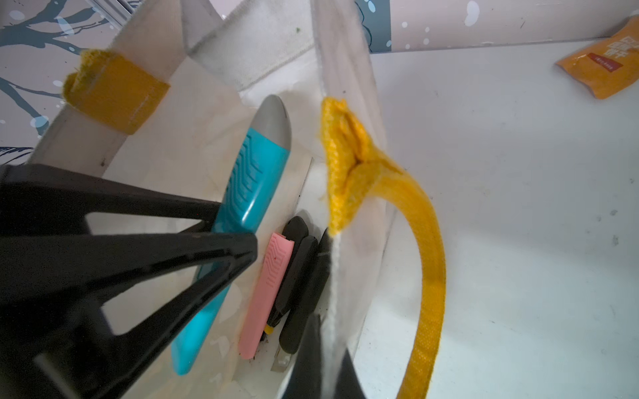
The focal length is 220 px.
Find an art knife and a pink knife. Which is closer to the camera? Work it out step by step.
Art knife: pixel (248, 193), depth ~ 10.3 cm
Pink knife: pixel (266, 294), depth ~ 25.0 cm
Depths: 10.3 < 25.0
Closer: art knife
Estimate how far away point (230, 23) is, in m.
0.105
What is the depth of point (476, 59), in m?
0.308
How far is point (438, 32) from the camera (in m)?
0.361
